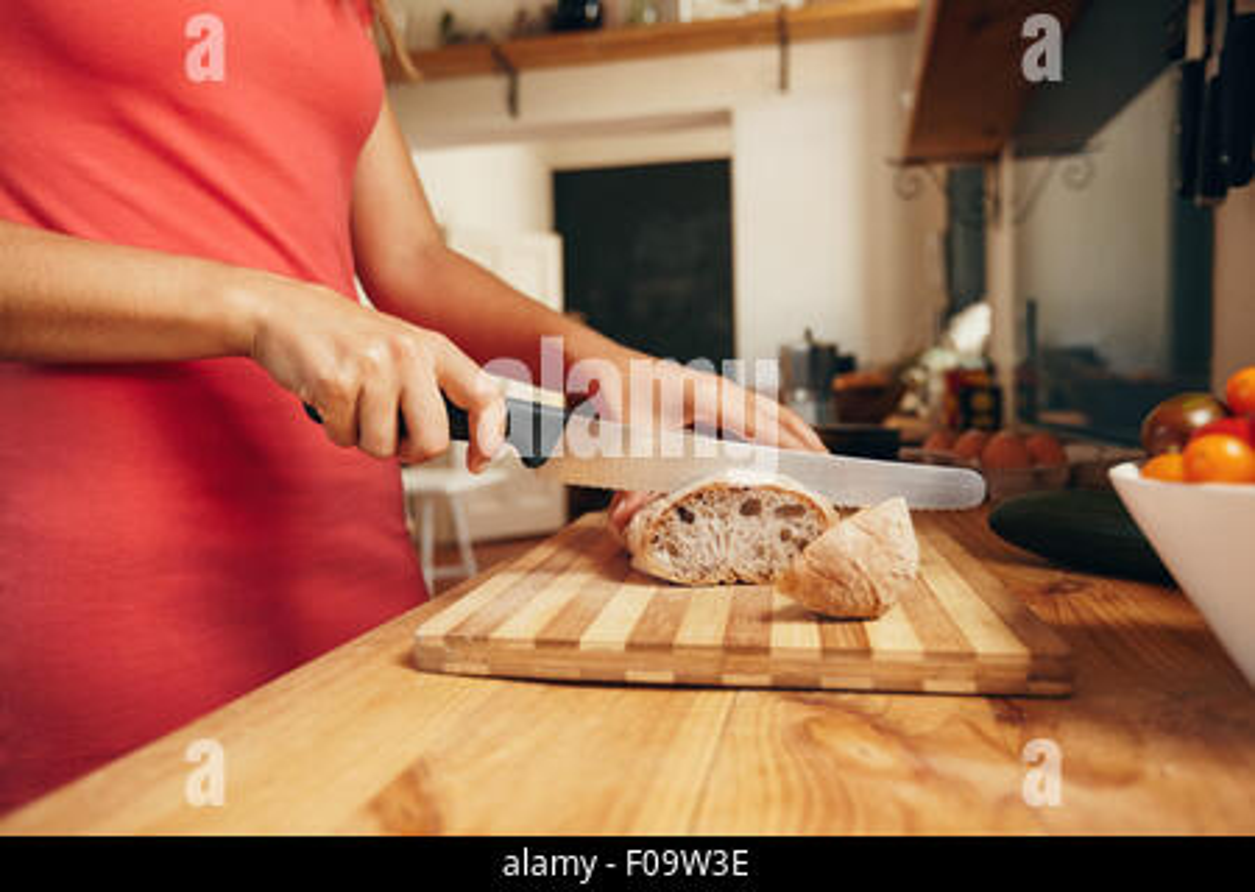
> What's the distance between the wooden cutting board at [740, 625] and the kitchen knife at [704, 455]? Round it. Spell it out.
Fourteen centimetres.
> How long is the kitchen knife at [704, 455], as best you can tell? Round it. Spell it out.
Thirty-five centimetres.
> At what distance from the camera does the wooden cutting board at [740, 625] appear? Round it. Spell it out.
Forty-seven centimetres.
